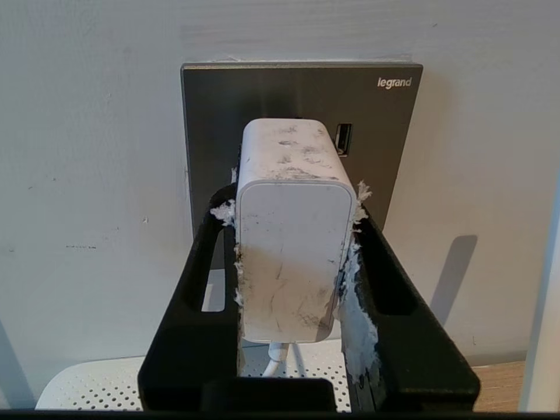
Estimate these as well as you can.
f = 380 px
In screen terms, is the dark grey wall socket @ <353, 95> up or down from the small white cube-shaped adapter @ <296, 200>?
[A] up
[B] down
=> [A] up
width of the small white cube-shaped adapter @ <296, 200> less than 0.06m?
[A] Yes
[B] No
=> [A] Yes
